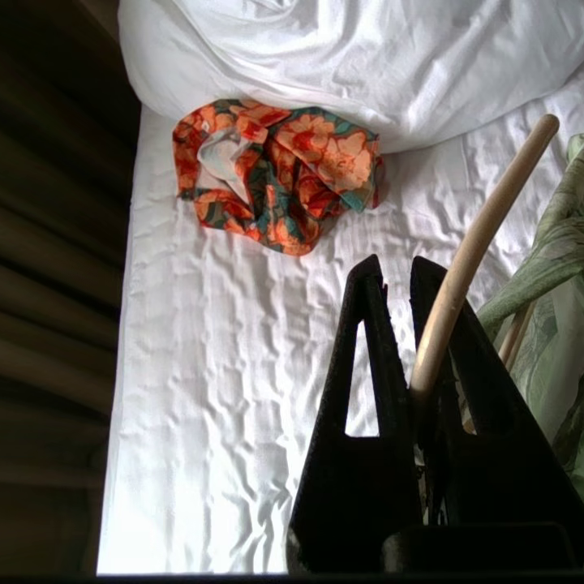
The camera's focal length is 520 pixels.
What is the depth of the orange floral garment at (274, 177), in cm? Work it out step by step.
Physical span ~ 22.6 cm
Endpoints: (267, 246), (282, 109)
Span in the image = sqrt((282 - 267)**2 + (246 - 109)**2) = 138 px
Depth = focal length * physical span / span in the image = 520 * 22.6 / 138 = 85.2 cm
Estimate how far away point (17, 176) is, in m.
1.517
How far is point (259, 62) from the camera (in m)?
0.834
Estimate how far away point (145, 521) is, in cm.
78.6
